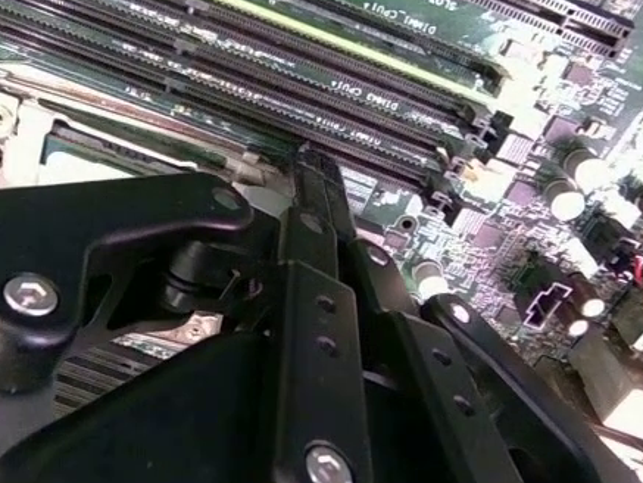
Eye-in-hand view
Out of pixel <152, 193> and pixel <41, 442>, closest to the camera is pixel <41, 442>.
In this photo, of pixel <265, 175> and pixel <93, 385>, the one closer to the camera is pixel <265, 175>.
Pixel <2, 226> is at a depth of 76 millimeters.
From the viewpoint of this photo, pixel <402, 12> is 137 millimeters away.
The depth at pixel <315, 448> is 66 millimeters.
The actual distance between pixel <315, 448> and pixel <93, 385> is close to 153 millimeters.
